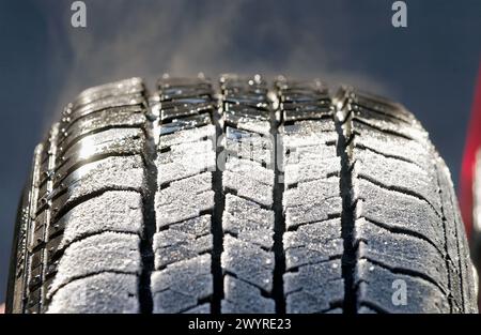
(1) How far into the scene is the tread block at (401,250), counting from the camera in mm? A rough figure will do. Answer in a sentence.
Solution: The depth of the tread block at (401,250) is 646 mm.
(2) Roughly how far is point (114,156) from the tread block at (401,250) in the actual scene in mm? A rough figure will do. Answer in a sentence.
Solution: The distance from point (114,156) to the tread block at (401,250) is 149 mm.
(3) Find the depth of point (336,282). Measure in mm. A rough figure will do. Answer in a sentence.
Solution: The scene depth at point (336,282) is 624 mm.
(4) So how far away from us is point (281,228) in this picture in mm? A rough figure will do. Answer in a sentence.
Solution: Seen from the camera, point (281,228) lies at a depth of 649 mm.
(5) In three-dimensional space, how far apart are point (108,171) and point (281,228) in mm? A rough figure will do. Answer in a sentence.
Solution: The segment joining point (108,171) and point (281,228) has a length of 93 mm.
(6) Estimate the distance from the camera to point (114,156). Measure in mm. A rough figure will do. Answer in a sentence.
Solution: Relative to the camera, point (114,156) sits at a depth of 698 mm.
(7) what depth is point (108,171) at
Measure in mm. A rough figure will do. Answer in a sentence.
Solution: Along the camera's viewing axis, point (108,171) is 687 mm out.
